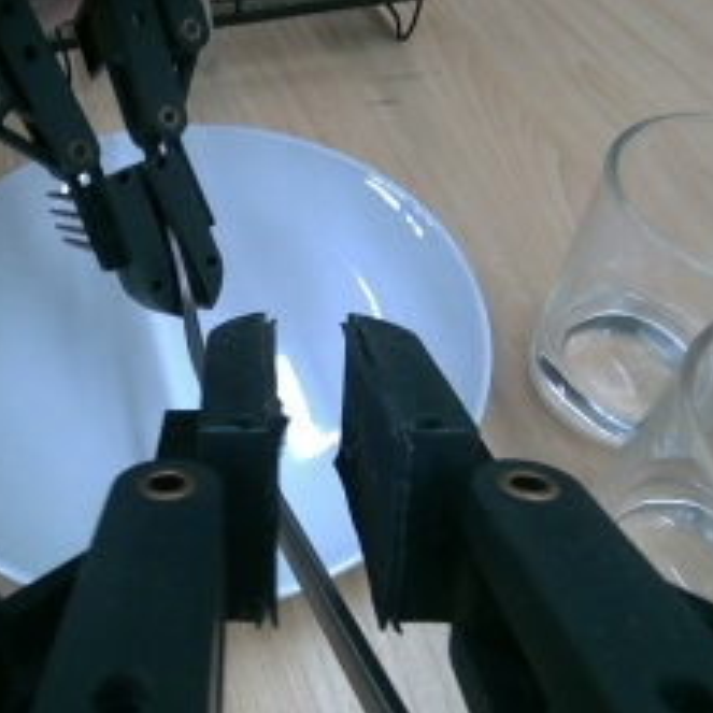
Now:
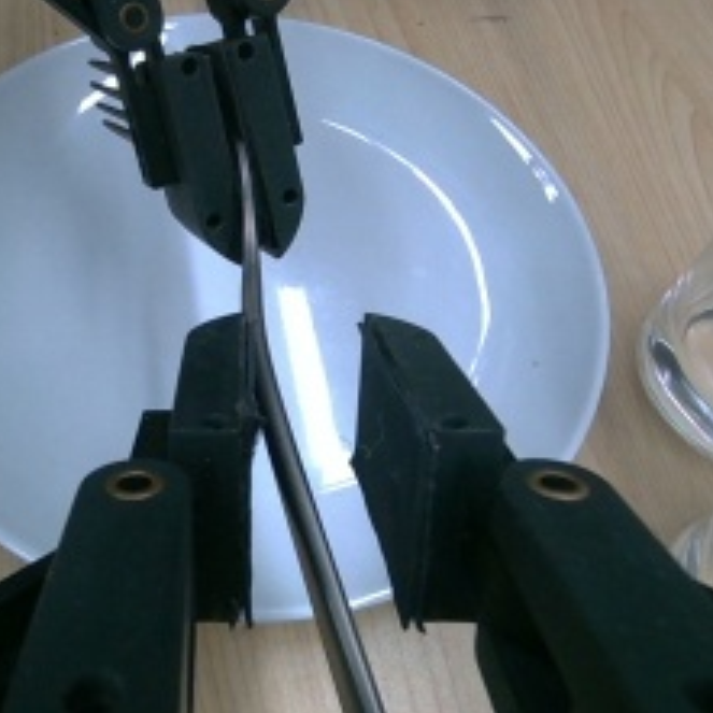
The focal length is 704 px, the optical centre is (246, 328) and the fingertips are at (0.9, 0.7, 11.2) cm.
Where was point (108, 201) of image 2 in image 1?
[74, 293]
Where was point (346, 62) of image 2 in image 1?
[258, 155]
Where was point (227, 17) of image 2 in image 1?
[145, 143]
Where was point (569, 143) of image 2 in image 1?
[458, 197]
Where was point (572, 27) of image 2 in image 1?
[453, 101]
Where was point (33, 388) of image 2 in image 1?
[28, 451]
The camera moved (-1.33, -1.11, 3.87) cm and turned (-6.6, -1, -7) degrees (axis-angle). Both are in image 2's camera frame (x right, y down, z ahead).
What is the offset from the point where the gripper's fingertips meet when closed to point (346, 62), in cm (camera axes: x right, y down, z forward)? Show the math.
Same point in image 1: (258, 155)
Lens distortion: small
Without the rotation = (258, 155) rotated by (6.6, 1, 7) degrees = (298, 70)
Parallax in x = 298 - 346 = -48 px
Pixels from centre = 298 - 246 = 52 px
Depth = (focal length · move right - pixels from centre · move ahead) / parallax = (704 · (-1.33) - 52 · 3.87) / (-48) = (-936.32 - 201.24) / (-48) = -1137.56 / (-48) = 23.7 cm
Right of the camera = (x - centre x) · depth / focal length = (346 - 246) · 23.7 / 704 = 3.4 cm
Down from the camera = (y - centre y) · depth / focal length = (62 - 328) · 23.7 / 704 = -9.0 cm
From the fingertips = (right, down, depth) - fingertips = (3.4, -9.0, 23.7) - (0.9, 0.7, 11.2) = (2.5, -9.7, 12.5) cm
If I closed now, would that point be between the fingertips? no
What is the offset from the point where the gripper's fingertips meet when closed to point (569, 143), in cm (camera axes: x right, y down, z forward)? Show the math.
Same point in image 1: (458, 197)
Lens distortion: small
Without the rotation = (458, 197) rotated by (6.6, 1, 7) degrees = (497, 139)
Parallax in x = 497 - 569 = -72 px
Pixels from centre = 497 - 246 = 251 px
Depth = (focal length · move right - pixels from centre · move ahead) / parallax = (704 · (-1.33) - 251 · 3.87) / (-72) = (-936.32 - 971.37) / (-72) = -1907.69 / (-72) = 26.5 cm
Right of the camera = (x - centre x) · depth / focal length = (569 - 246) · 26.5 / 704 = 12.2 cm
Down from the camera = (y - centre y) · depth / focal length = (143 - 328) · 26.5 / 704 = -7.0 cm
From the fingertips = (right, down, depth) - fingertips = (12.2, -7.0, 26.5) - (0.9, 0.7, 11.2) = (11.3, -7.7, 15.3) cm
If I closed now, would that point be between the fingertips? no
